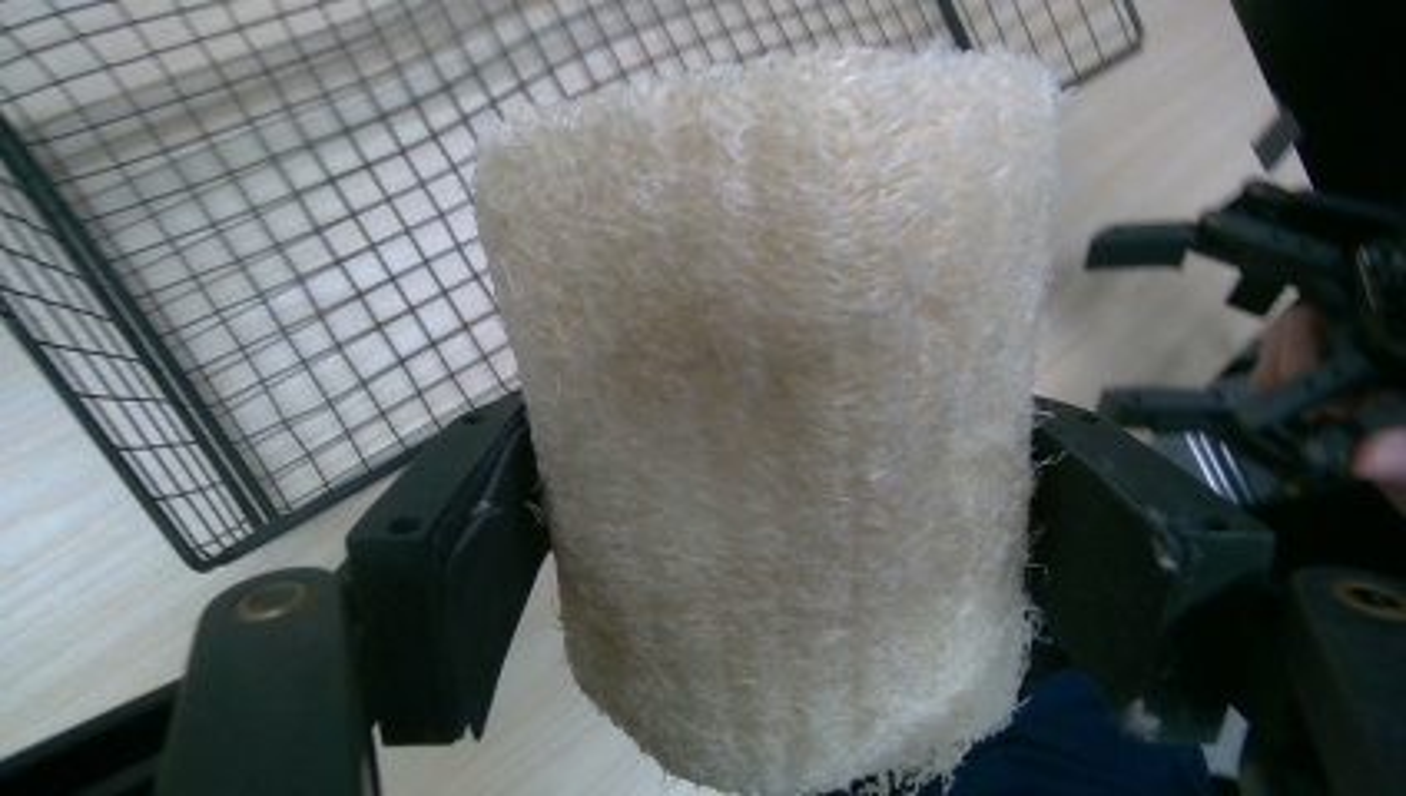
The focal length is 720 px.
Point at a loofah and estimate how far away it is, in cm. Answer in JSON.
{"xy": [764, 223], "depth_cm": 5.9}
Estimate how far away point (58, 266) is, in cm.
21.1
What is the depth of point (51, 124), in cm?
21.3
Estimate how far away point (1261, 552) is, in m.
0.064
